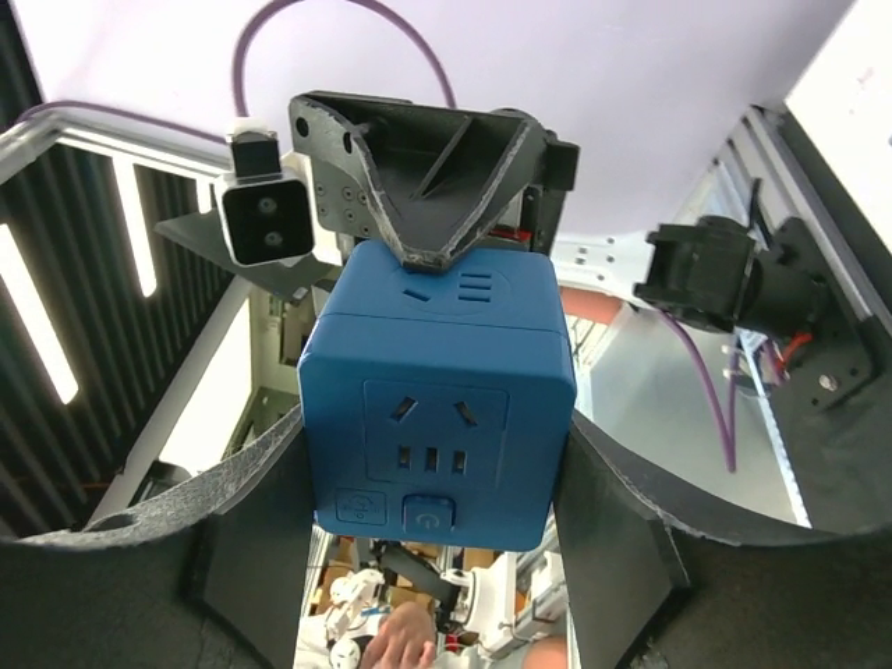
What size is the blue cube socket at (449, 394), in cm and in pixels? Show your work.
True span ≈ 5.8 cm
Endpoints: (300, 381), (572, 406)
Span in pixels = √((572 − 300)² + (406 − 381)²) = 273 px
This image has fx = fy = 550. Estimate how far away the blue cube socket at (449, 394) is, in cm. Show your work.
Depth = focal length × true span / span in pixels = 550 × 5.8 / 273 = 11.7 cm
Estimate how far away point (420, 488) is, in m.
0.13
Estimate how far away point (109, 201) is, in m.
3.23
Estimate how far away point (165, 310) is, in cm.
395.1
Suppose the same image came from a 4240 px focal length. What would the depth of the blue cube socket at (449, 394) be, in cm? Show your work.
Depth = focal length × true span / span in pixels = 4240 × 5.8 / 273 = 90.1 cm
